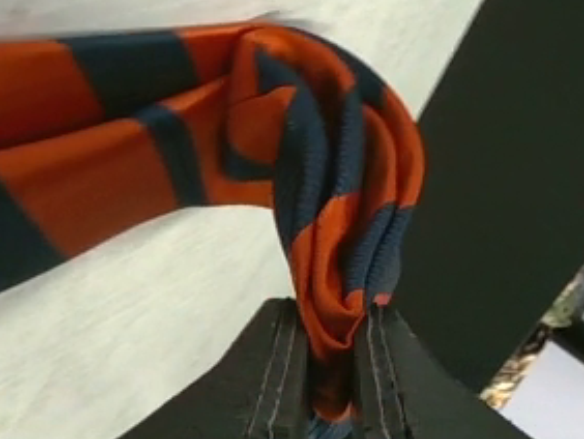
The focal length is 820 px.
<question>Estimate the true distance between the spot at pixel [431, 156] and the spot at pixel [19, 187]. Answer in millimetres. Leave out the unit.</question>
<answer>192</answer>
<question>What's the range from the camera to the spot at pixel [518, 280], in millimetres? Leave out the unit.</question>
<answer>283</answer>
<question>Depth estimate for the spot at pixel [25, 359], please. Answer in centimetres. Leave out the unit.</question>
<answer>17.8</answer>
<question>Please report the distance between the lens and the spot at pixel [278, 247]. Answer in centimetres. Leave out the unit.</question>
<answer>26.3</answer>
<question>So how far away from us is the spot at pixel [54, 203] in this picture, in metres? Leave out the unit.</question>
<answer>0.131</answer>
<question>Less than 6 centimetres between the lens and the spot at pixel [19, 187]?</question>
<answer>No</answer>
